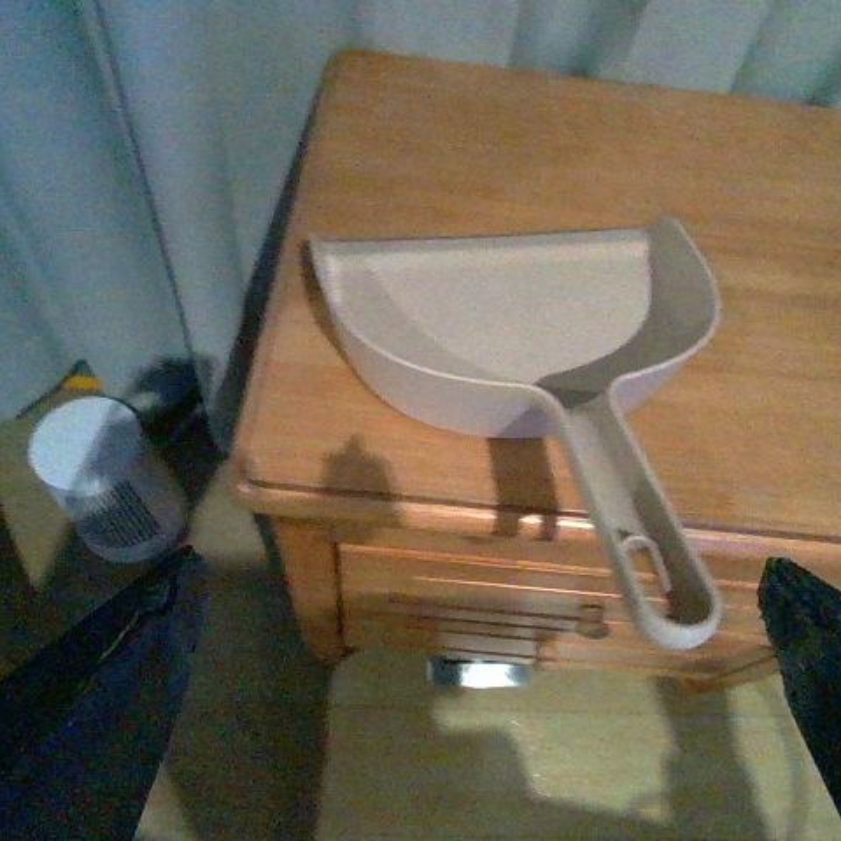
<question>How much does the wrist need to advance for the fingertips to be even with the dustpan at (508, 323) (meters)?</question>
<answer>~0.323 meters</answer>
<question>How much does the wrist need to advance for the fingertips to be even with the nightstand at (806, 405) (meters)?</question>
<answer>~0.286 meters</answer>
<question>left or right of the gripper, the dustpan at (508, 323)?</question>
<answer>right</answer>
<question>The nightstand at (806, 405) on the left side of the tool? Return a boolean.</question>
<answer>false</answer>
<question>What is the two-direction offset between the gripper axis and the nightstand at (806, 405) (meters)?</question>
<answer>right 0.221 meters / down 0.124 meters</answer>
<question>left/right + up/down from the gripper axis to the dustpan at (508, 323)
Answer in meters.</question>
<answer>right 0.046 meters / down 0.087 meters</answer>
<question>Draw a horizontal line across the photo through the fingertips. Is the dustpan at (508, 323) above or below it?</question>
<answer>above</answer>
